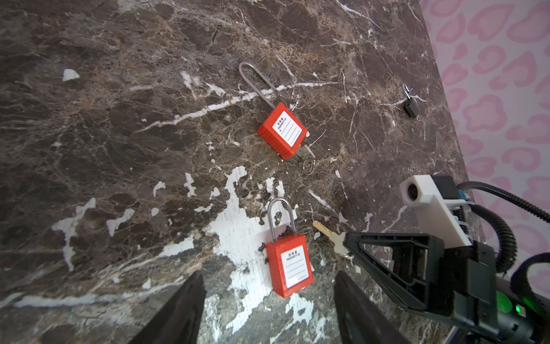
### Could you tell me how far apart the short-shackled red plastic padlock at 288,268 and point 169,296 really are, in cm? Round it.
10

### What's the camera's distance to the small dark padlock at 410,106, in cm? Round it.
38

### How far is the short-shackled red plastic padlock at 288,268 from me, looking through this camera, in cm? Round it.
19

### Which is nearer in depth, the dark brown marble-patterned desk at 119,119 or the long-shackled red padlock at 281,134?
dark brown marble-patterned desk

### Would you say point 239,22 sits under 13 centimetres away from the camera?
No.

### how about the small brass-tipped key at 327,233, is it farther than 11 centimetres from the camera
Yes.

